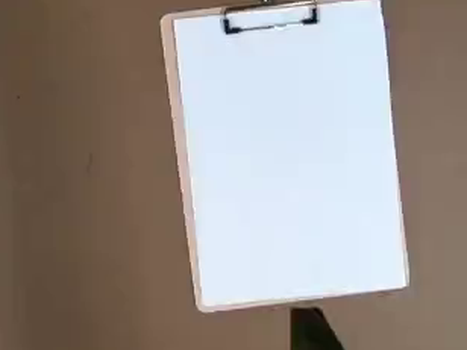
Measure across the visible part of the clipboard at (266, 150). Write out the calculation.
Real size ≈ 22.2 cm
Edge pixels: (178, 161), (394, 135)
Apparent size = √((394 − 178)² + (161 − 135)²) = 218 px
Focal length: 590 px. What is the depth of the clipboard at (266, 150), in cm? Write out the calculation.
Distance from the camera = focal length × real size / apparent size = 590 × 22.2 / 218 = 60.1 cm
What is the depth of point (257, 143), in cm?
60.2
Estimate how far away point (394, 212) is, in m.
0.602
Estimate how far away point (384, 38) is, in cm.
59.7
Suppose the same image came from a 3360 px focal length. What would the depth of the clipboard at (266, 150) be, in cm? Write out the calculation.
Distance from the camera = focal length × real size / apparent size = 3360 × 22.2 / 218 = 342.2 cm
